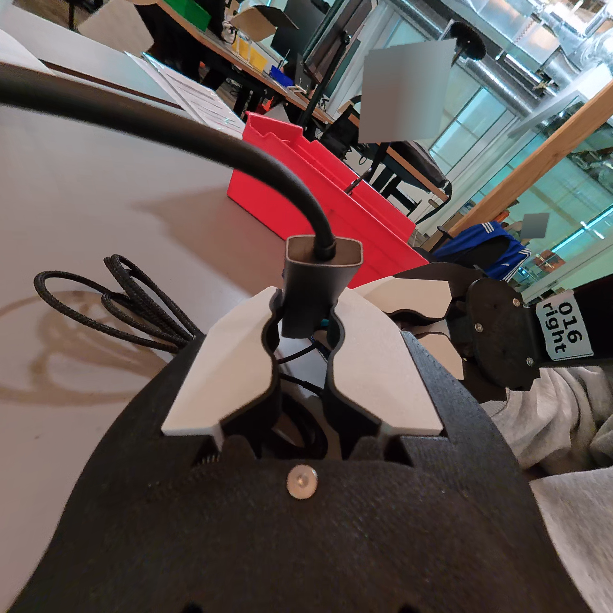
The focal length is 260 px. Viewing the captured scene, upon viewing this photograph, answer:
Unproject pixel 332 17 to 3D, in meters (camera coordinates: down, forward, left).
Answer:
(-0.952, 0.847, -0.087)

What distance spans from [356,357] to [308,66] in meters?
1.256

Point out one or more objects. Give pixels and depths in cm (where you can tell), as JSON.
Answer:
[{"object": "pale table", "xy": [83, 199], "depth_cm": 21.2}, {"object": "glossy red bin", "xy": [318, 185], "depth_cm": 30.7}, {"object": "coiled black braided cable", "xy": [126, 305]}, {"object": "thick smooth black cable", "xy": [185, 132]}, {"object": "dark grey adapter", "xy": [313, 285], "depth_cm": 9.2}]

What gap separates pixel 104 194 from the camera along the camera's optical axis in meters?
0.230

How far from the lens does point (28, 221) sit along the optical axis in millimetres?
174

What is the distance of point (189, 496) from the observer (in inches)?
1.89

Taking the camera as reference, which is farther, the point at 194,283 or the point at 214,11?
the point at 214,11

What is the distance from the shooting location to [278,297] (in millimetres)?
120

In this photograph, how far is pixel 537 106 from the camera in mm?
4062

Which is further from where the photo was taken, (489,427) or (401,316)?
(401,316)

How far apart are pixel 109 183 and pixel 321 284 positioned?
266mm

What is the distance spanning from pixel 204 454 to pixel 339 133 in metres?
3.758

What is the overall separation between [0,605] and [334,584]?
126 millimetres

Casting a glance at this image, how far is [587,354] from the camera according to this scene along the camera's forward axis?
141mm

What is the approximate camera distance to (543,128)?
13.390 ft

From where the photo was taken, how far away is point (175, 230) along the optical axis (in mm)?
251

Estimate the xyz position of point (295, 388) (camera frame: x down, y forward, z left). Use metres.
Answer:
(0.067, 0.208, 0.009)

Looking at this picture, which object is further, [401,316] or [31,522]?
[401,316]
